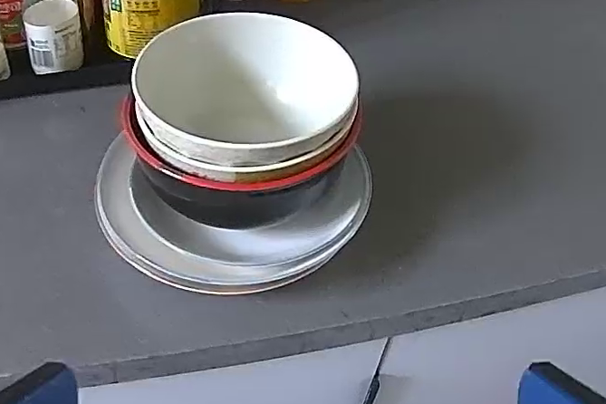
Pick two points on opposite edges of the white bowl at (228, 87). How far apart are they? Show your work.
True span ≈ 15.0 cm
Edge pixels: (132, 89), (357, 89)
Span in the image = 357 − 132 = 225 px
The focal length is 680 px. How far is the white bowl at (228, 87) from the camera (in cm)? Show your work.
Depth = focal length × true span ÷ span in the image = 680 × 15.0 ÷ 225 = 45.3 cm
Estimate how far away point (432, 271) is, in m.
0.502
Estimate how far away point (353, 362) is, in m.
0.535
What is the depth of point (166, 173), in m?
0.425
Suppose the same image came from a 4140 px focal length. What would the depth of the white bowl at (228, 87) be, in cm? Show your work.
Depth = focal length × true span ÷ span in the image = 4140 × 15.0 ÷ 225 = 276.0 cm
